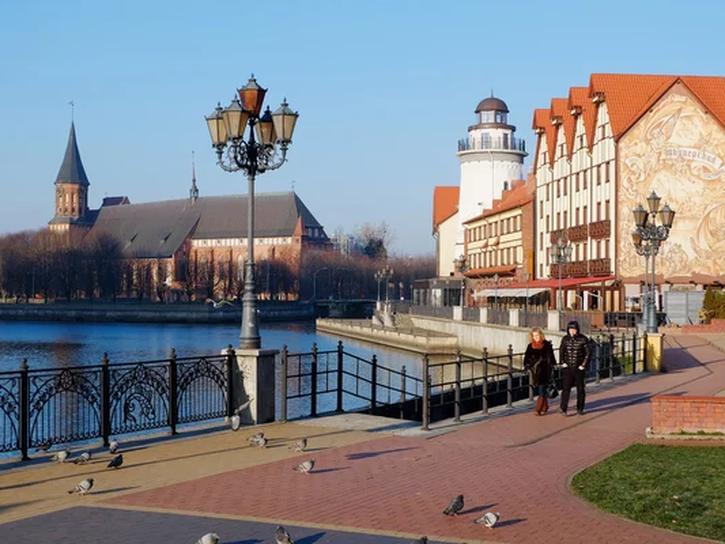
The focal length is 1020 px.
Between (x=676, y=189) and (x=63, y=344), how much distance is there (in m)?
41.6

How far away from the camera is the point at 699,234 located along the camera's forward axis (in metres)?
56.3

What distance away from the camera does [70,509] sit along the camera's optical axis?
10256 millimetres

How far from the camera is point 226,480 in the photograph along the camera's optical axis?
1181 cm

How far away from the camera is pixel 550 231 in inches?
2731

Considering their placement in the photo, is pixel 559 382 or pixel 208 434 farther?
pixel 559 382

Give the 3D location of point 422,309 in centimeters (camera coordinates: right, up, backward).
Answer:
(451, -282, -7645)

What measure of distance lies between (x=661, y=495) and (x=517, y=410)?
862 cm

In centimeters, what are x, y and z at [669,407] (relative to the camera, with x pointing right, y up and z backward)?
(460, -203, -1522)

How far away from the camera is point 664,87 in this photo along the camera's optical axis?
56.2m

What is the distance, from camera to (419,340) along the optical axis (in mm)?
65263

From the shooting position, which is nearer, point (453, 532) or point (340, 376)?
point (453, 532)

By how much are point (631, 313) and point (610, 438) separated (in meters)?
33.8

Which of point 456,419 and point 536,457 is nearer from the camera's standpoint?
point 536,457

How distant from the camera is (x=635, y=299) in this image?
55895 mm

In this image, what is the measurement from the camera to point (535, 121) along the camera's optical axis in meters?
72.6

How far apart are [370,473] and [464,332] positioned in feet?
161

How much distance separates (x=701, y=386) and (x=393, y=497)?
14.0 metres

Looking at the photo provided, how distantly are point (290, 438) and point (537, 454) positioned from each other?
12.0 ft

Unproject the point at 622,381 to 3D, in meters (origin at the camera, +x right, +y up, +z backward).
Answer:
(6.45, -2.72, -25.21)

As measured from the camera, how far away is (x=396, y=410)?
2407 cm

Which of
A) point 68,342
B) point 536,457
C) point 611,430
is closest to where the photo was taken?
point 536,457

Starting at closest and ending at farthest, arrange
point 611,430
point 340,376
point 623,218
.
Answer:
point 611,430
point 340,376
point 623,218
